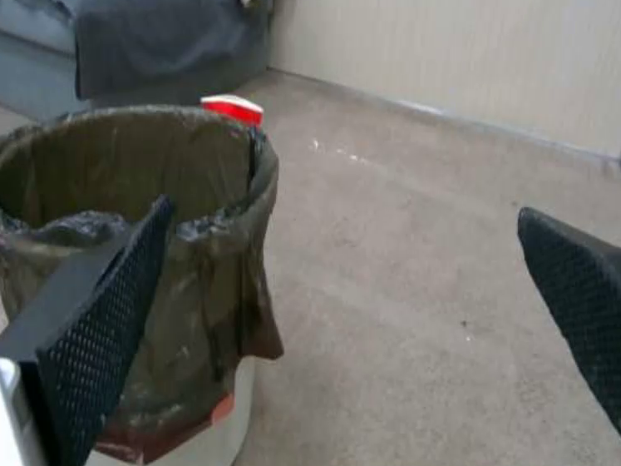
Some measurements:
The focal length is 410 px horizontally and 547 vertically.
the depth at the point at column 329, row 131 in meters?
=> 1.176 metres.
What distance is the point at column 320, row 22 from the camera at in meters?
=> 1.427 metres.
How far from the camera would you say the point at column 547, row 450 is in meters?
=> 0.485 metres.
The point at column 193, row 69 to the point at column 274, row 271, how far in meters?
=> 0.644 metres.
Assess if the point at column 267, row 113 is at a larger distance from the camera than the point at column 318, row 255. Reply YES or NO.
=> YES.
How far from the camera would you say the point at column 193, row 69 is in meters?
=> 1.139 metres.
